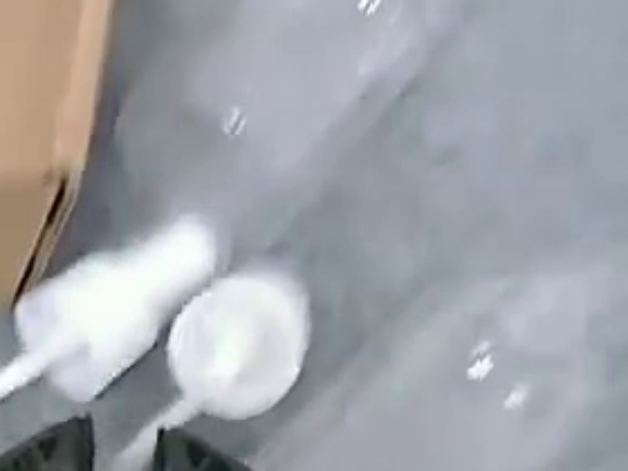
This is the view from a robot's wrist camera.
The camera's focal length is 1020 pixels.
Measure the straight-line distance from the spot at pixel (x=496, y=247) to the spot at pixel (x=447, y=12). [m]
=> About 0.07 metres.
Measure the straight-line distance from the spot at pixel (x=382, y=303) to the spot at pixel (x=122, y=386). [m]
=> About 0.06 metres.
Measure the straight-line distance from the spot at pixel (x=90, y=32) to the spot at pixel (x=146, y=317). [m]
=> About 0.06 metres.
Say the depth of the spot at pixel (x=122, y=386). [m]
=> It's about 0.20 metres away.
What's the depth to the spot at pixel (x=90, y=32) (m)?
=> Maybe 0.17 metres.
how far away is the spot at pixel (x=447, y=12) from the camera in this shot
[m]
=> Looks like 0.28 metres.
